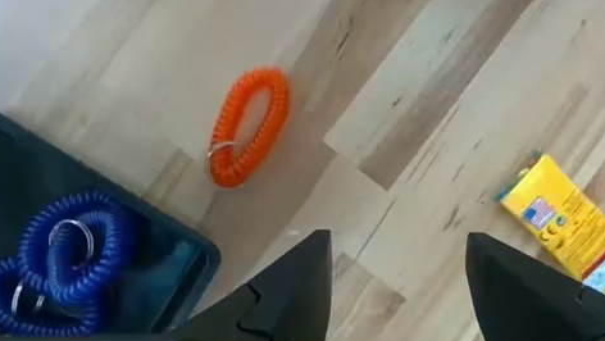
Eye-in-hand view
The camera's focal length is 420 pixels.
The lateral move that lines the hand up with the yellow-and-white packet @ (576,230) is 10 cm to the right.
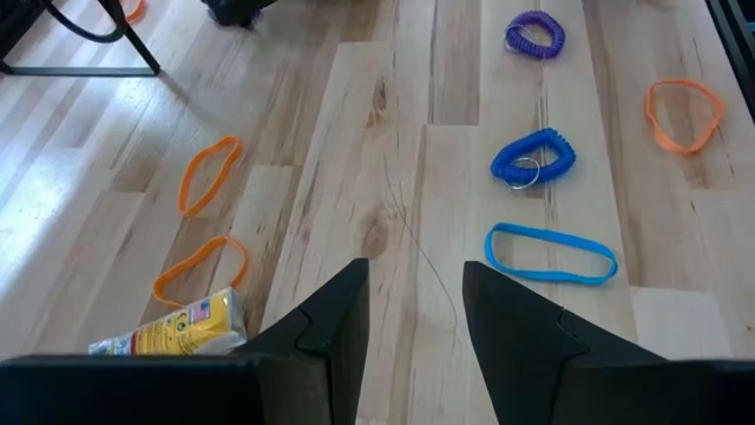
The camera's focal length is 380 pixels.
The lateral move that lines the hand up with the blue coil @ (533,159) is 10 cm to the right.
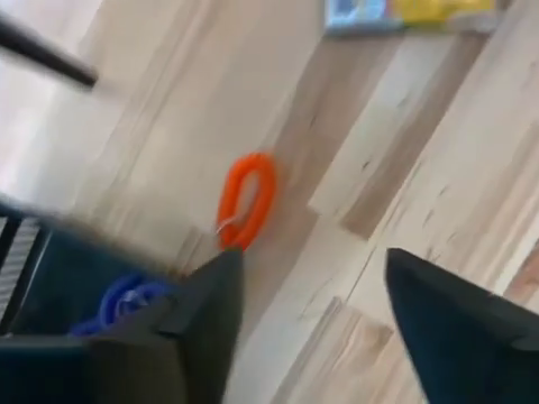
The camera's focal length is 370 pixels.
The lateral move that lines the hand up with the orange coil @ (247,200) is 3 cm to the left.
